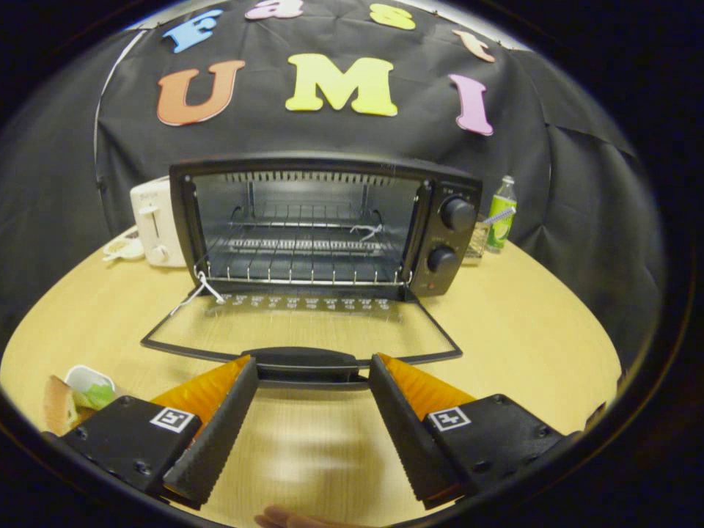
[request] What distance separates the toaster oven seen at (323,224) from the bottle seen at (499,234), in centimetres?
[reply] 41.0
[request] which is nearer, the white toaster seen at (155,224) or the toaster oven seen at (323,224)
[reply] white toaster
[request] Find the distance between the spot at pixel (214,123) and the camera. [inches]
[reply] 20.6
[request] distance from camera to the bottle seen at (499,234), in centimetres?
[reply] 49.0
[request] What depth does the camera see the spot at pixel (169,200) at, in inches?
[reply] 10.1
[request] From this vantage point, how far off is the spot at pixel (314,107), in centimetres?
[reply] 57.0
